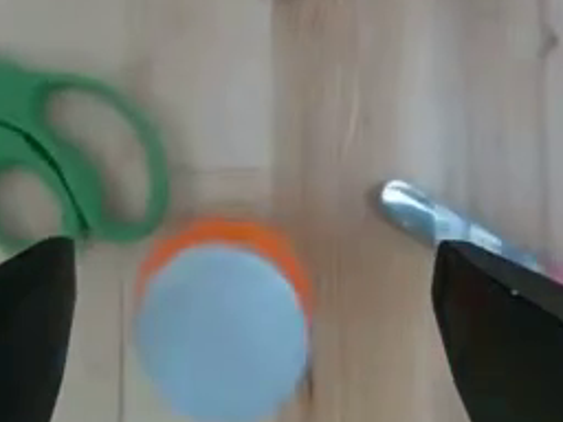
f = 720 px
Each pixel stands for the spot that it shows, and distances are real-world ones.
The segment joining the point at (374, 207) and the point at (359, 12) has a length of 0.057 meters.
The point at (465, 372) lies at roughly 0.102 meters from the camera.
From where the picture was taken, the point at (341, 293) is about 0.211 meters away.
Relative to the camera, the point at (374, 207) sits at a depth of 0.210 meters.
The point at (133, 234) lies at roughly 0.205 meters from the camera.
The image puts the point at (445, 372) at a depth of 0.213 meters.
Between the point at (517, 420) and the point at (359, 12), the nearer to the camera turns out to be the point at (517, 420).
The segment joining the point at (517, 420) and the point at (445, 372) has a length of 0.126 meters.
